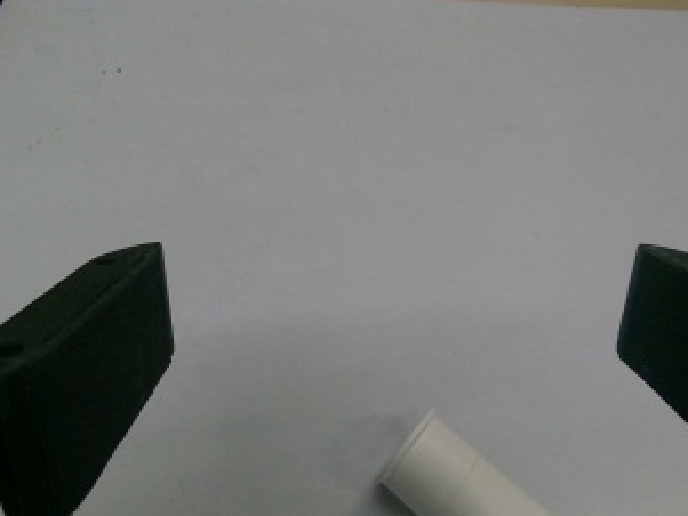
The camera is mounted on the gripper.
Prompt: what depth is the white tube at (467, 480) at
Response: approx. 0.132 metres

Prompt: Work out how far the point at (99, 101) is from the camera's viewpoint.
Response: approx. 0.246 metres

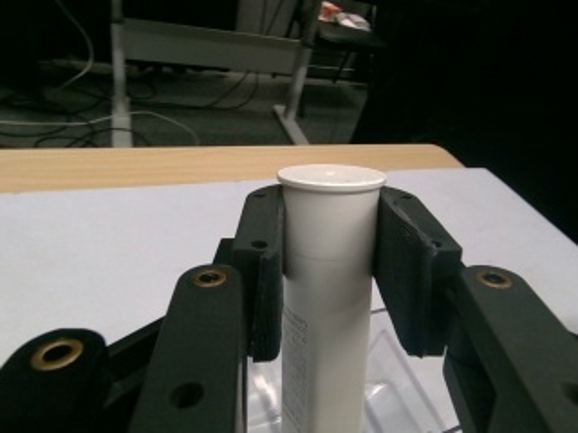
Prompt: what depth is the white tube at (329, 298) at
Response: approx. 0.100 metres

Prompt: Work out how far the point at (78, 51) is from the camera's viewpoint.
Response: approx. 1.834 metres

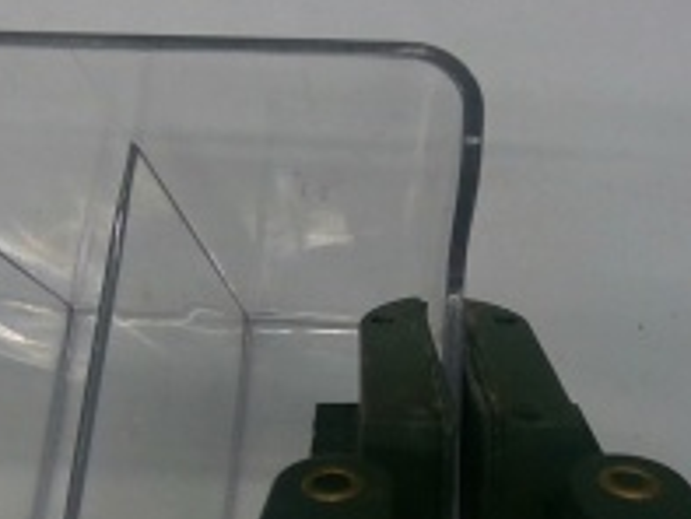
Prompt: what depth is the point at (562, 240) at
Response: approx. 0.181 metres

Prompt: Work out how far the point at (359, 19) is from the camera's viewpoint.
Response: approx. 0.211 metres

